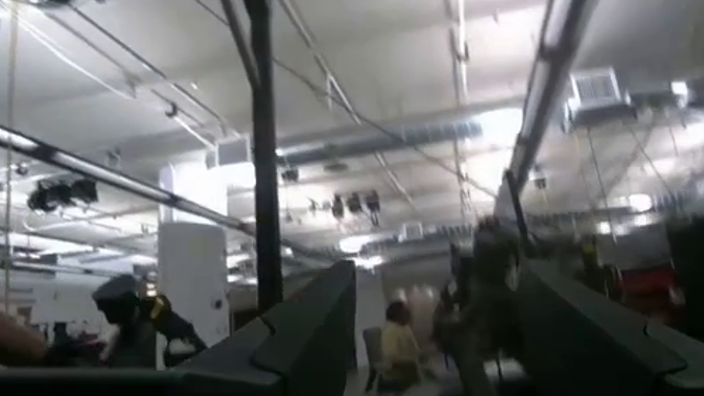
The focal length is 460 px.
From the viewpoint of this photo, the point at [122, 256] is 5.19m away.
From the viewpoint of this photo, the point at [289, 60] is 3.20m away.
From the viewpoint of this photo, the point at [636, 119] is 3.58m away.
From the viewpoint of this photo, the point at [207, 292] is 4.27m away.
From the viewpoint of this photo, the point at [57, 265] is 4.97m away.
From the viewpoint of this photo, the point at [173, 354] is 1.05m away.
